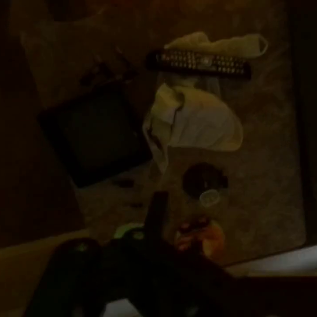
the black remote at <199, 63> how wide around 43 millimetres
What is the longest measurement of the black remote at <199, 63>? around 204 millimetres
